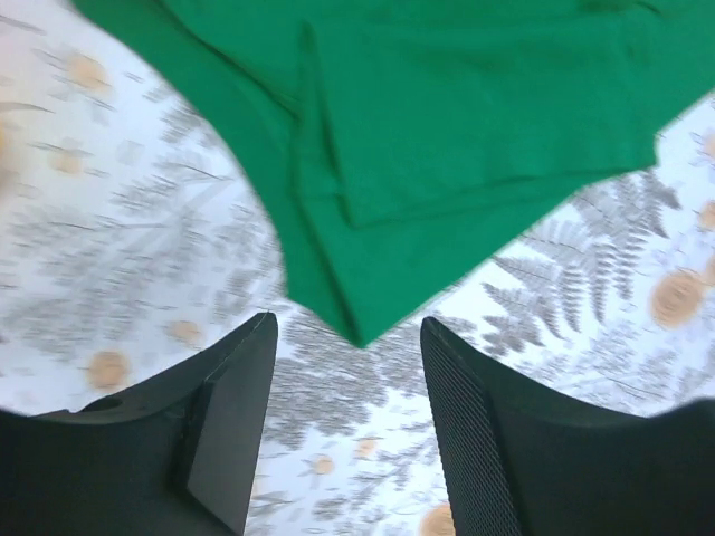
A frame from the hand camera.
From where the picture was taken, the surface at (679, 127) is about 10 inches away.
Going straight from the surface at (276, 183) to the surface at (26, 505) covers 7 inches.
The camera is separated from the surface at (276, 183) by 9 inches.
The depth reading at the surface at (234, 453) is 4 inches.
